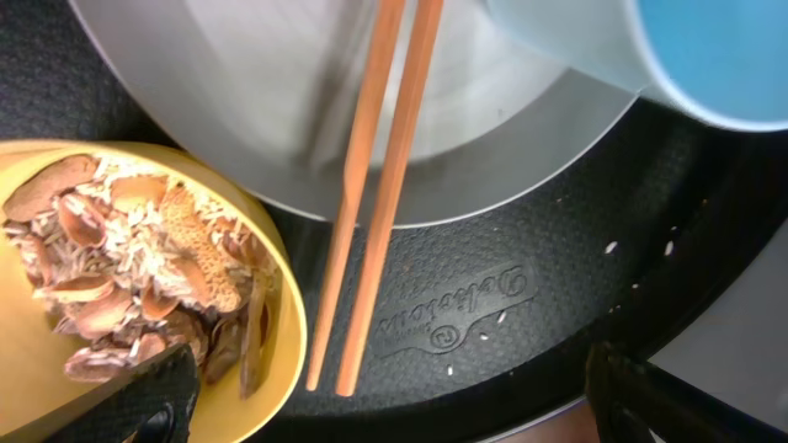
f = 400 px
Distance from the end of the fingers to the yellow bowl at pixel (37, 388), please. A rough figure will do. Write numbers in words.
Five inches.
